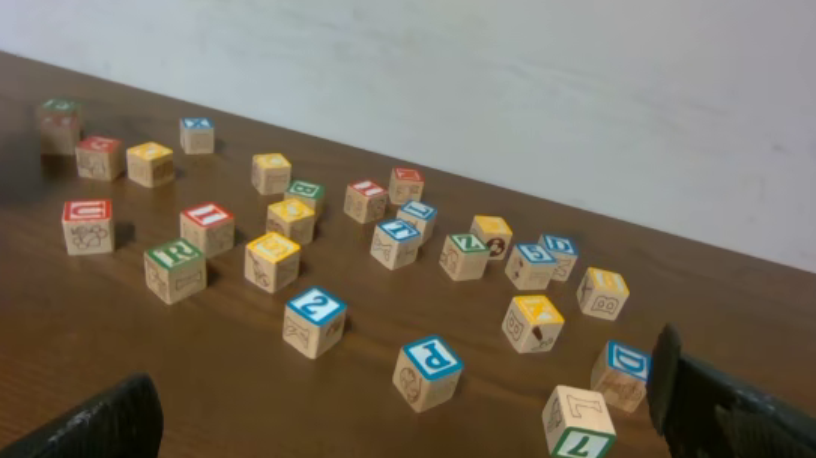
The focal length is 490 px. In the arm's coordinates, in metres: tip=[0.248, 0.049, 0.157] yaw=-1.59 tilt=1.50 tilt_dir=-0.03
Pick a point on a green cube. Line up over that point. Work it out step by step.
Green cube: at (173, 268)
Going straight down, the gripper lands: below the picture
Gap right in the picture: about -0.128 m
Gap up in the picture: about 0.204 m
Picture right, in the arm's axes = (cos(yaw), sin(yaw)) = (cos(-1.59), sin(-1.59)) = (-0.019, -1.000)
Picture up, in the arm's axes = (-sin(yaw), cos(yaw)) = (1.000, -0.019)
Move = gap right * picture right + gap up * picture up = -0.128 * (-0.019, -1.000) + 0.204 * (1.000, -0.019) = (0.206, 0.124) m
Target = tip + move = (0.248, 0.049) + (0.206, 0.124) = (0.454, 0.173) m
Distance to move = sqrt(0.206^2 + 0.124^2) = 0.240 m
Lined up before moving (within 0.02 m)? 0.240 >= 0.02, so no
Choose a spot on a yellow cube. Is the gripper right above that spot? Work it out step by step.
Yellow cube: at (271, 259)
Going straight down, the gripper lands: below the picture
Gap right in the picture: about -0.069 m
Gap up in the picture: about 0.233 m
Picture right, in the arm's axes = (cos(yaw), sin(yaw)) = (cos(-1.59), sin(-1.59)) = (-0.019, -1.000)
Picture up, in the arm's axes = (-sin(yaw), cos(yaw)) = (1.000, -0.019)
Move = gap right * picture right + gap up * picture up = -0.069 * (-0.019, -1.000) + 0.233 * (1.000, -0.019) = (0.234, 0.065) m
Target = tip + move = (0.248, 0.049) + (0.234, 0.065) = (0.482, 0.114) m
Distance to move = sqrt(0.234^2 + 0.065^2) = 0.243 m
Lined up (within 0.02 m)? 0.243 >= 0.02, so no
